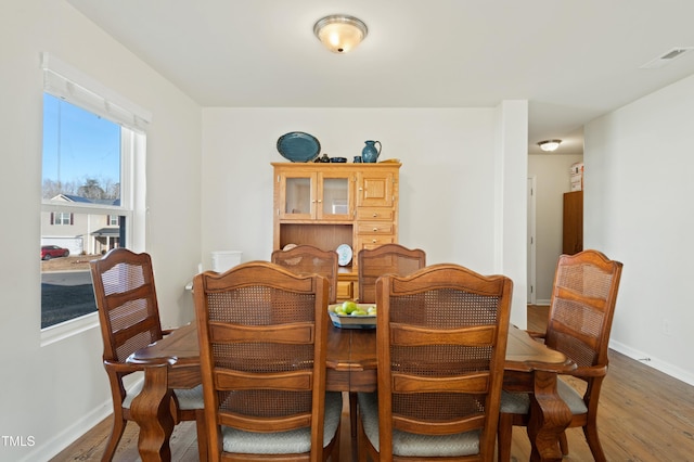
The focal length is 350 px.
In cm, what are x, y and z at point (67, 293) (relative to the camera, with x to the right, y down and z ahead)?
(-168, 37, 212)

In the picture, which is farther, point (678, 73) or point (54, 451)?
point (678, 73)

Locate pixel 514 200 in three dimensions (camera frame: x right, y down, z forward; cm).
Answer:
(166, -31, 348)

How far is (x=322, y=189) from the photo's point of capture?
132 inches

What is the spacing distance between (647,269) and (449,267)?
337 cm

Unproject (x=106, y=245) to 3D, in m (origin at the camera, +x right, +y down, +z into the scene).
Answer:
(-1.70, 0.10, 2.49)

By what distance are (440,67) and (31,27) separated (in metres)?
2.56

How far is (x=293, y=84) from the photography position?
312 cm

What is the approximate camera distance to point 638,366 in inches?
126

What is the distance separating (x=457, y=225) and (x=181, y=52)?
9.63 feet

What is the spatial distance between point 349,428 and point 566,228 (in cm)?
491

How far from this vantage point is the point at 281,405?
1200mm

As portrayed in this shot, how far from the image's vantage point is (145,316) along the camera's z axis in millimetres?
1849

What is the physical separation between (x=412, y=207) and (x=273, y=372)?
2864 mm

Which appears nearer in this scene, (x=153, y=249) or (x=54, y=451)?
(x=54, y=451)

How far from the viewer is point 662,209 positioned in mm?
3170

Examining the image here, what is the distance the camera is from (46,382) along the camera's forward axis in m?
1.86

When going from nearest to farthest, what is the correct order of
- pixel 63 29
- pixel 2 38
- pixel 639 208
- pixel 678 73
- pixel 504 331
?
pixel 504 331
pixel 2 38
pixel 63 29
pixel 678 73
pixel 639 208

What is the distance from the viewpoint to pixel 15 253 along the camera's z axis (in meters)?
1.70

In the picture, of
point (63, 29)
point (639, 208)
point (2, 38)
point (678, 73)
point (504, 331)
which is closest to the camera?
point (504, 331)

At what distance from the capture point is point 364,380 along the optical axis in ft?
4.13

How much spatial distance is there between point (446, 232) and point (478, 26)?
2.05 metres

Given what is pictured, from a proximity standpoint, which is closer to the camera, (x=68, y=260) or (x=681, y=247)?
(x=68, y=260)
